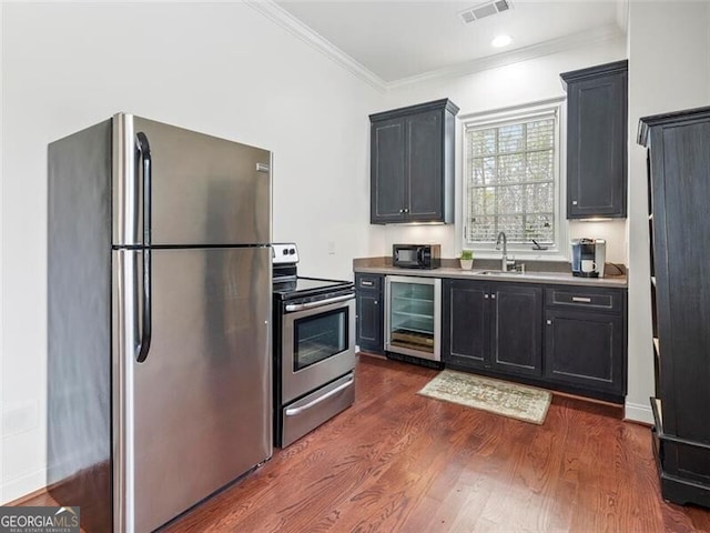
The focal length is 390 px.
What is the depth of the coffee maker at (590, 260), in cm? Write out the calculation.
Opposite edges: (588, 238), (588, 277)
True span ~ 32.9 cm
Span in pixels = 277 - 238 = 39 px
Depth = focal length * true span / span in pixels = 390 * 32.9 / 39 = 329.0 cm
